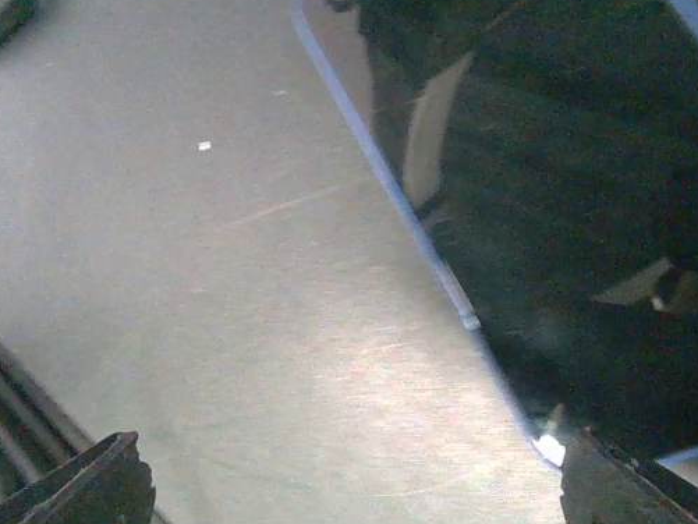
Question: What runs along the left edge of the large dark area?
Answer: A thin blue strip

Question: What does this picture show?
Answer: It shows a grey surface beside a dark area with a blue border, seen from above between two dark gripper fingers.

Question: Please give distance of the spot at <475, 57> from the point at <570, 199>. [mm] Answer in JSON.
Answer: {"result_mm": 42}

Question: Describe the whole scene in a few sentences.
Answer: A plain grey surface fills much of the view, with a soft patch of light and a few faint scratches on it. On the right is a large dark, glossy-looking area edged with a blue strip, with some pale shapes showing in it. Dark gripper fingers reach in from the bottom corners, and a small white speck lies on the grey surface.

